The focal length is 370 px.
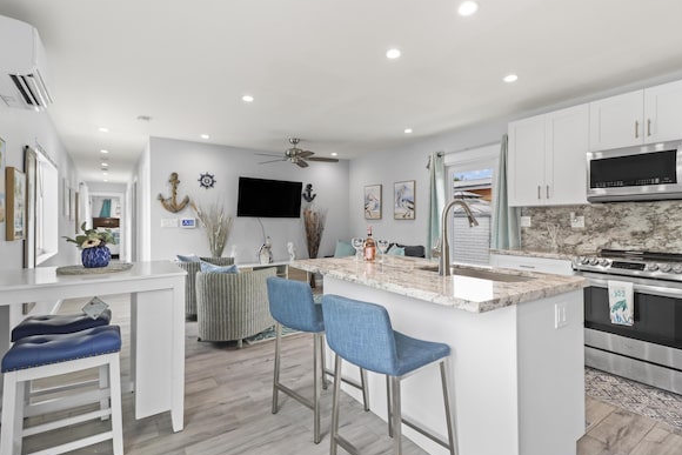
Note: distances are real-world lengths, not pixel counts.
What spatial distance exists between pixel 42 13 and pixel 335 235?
5.46 meters

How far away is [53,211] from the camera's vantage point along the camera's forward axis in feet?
17.3

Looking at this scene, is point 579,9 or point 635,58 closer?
point 579,9

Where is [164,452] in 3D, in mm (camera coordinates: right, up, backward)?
(-953, -1210, -2005)

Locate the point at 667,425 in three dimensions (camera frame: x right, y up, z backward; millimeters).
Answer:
(1983, -1201, -2207)

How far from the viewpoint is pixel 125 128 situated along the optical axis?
507cm

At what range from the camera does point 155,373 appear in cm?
220

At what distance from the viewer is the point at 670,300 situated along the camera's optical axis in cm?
263

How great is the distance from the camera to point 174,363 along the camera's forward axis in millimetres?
2214

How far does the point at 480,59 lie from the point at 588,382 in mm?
2637

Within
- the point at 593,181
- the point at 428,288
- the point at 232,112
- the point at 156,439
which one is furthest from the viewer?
the point at 232,112

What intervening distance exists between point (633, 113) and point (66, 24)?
4.28m

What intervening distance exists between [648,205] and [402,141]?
10.7 feet

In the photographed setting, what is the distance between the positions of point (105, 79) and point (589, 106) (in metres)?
4.34

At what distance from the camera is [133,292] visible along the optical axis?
206 cm

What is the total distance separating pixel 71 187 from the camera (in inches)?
286

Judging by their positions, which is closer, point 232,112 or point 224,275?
point 224,275

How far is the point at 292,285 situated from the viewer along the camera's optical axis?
7.05ft

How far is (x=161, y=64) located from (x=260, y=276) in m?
2.06

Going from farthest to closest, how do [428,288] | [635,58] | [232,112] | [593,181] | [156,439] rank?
1. [232,112]
2. [593,181]
3. [635,58]
4. [156,439]
5. [428,288]

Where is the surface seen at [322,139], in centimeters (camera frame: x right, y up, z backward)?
(-27, 133, -565)

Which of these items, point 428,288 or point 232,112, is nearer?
point 428,288

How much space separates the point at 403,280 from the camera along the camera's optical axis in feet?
5.94
